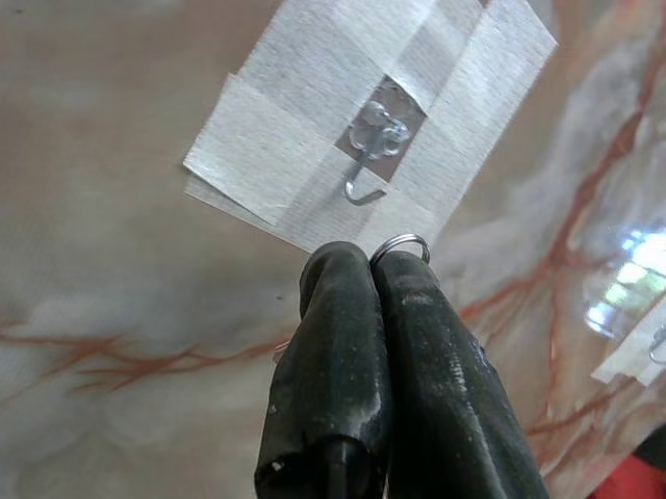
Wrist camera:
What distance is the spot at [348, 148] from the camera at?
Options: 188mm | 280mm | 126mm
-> 126mm
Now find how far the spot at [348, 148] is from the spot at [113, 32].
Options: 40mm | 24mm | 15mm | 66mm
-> 66mm
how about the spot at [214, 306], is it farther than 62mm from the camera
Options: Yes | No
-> Yes
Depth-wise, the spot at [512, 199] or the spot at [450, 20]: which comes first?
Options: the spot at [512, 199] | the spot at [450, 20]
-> the spot at [450, 20]
